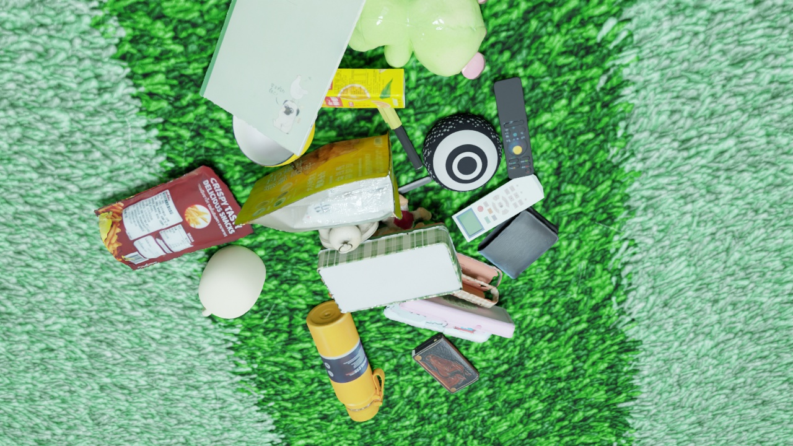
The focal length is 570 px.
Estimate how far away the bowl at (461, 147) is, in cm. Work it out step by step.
Edges: (422, 152), (501, 152)
Actual span parallel to the image plane: about 11.8 cm
Span in pixels = 501 - 422 = 79 px
Distance = focal length * actual span / span in pixels = 570 * 11.8 / 79 = 85.1 cm
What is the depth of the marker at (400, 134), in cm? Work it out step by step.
Edges: (382, 103), (420, 168)
Actual span parallel to the image plane: about 11.3 cm
Span in pixels = sqrt((420 - 382)^2 + (168 - 103)^2) = 75 px
Distance = focal length * actual span / span in pixels = 570 * 11.3 / 75 = 85.9 cm
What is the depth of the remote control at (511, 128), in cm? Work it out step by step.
Edges: (506, 79), (522, 176)
Actual span parallel to the image plane: about 14.7 cm
Span in pixels = sqrt((522 - 506)^2 + (176 - 79)^2) = 98 px
Distance = focal length * actual span / span in pixels = 570 * 14.7 / 98 = 85.5 cm
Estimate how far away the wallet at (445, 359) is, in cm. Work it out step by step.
Edges: (423, 342), (467, 385)
Actual span parallel to the image plane: about 11.5 cm
Span in pixels = sqrt((467 - 423)^2 + (385 - 342)^2) = 62 px
Distance = focal length * actual span / span in pixels = 570 * 11.5 / 62 = 105.7 cm
